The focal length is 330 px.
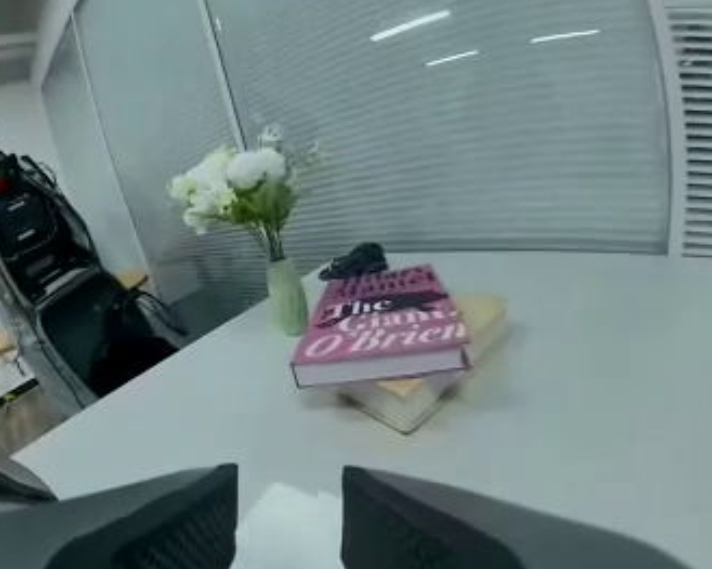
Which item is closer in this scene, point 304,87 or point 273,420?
point 273,420

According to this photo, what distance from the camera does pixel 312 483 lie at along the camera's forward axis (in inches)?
9.69

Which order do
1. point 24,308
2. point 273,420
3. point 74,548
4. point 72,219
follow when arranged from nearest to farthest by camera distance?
point 74,548 → point 273,420 → point 24,308 → point 72,219

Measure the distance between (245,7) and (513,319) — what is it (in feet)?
3.569

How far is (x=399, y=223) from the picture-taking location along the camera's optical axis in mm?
858

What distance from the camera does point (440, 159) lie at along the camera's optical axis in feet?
2.440

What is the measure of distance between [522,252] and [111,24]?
1990mm

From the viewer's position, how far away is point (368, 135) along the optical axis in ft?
2.638

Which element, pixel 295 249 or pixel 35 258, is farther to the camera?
pixel 295 249

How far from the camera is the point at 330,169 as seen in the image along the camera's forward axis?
2.948ft

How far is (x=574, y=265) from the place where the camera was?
0.578 metres

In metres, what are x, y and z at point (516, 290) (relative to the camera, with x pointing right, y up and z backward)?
(0.264, -0.008, -0.531)

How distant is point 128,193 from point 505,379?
2000mm

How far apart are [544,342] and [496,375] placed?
9.0cm

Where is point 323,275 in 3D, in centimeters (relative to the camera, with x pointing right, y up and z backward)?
(-7.5, 2.1, -76.8)

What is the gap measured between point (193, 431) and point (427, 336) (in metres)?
0.279

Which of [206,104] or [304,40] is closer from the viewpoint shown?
[304,40]

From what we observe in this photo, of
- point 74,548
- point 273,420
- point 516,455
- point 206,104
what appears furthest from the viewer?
point 206,104

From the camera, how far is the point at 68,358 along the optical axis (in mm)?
639

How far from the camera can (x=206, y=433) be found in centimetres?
31.8

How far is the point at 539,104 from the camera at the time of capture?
600 millimetres

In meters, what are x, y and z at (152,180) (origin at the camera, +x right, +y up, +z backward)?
(-0.983, 0.538, -1.384)

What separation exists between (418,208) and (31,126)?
3.439m
